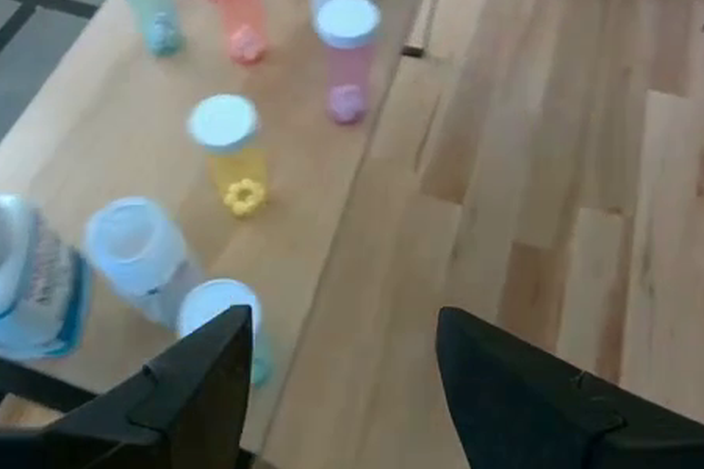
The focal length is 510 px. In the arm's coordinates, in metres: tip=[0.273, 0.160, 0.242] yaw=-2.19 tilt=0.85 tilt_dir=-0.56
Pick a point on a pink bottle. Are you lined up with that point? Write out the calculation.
Pink bottle: pixel (348, 17)
Spot straight below the gripper: (352, 458)
Error right in the picture ≈ 0.005 m
Error up in the picture ≈ 0.161 m
Picture right, in the arm's axes = (cos(yaw), sin(yaw)) = (cos(-2.19), sin(-2.19)) = (-0.580, -0.814)
Picture up, in the arm's axes = (-sin(yaw), cos(yaw)) = (0.814, -0.580)
Move = error right · picture right + error up · picture up = 0.005 · (-0.580, -0.814) + 0.161 · (0.814, -0.580) = (0.128, -0.097) m
New position = tip + move = (0.273, 0.160) + (0.128, -0.097) = (0.401, 0.063) m
Distance to move = √(0.128² + (-0.097)²) = 0.161 m
Lined up (within 0.02 m)? 0.161 ≥ 0.02, so no
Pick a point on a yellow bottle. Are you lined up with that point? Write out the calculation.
Yellow bottle: pixel (222, 124)
Spot straight below the gripper: (352, 458)
Error right in the picture ≈ -0.047 m
Error up in the picture ≈ 0.103 m
Picture right, in the arm's axes = (cos(yaw), sin(yaw)) = (cos(-2.19), sin(-2.19)) = (-0.580, -0.814)
Picture up, in the arm's axes = (-sin(yaw), cos(yaw)) = (0.814, -0.580)
Move = error right · picture right + error up · picture up = -0.047 · (-0.580, -0.814) + 0.103 · (0.814, -0.580) = (0.111, -0.021) m
New position = tip + move = (0.273, 0.160) + (0.111, -0.021) = (0.384, 0.139) m
Distance to move = √(0.111² + (-0.021)²) = 0.113 m
Lined up (within 0.02 m)? 0.113 ≥ 0.02, so no
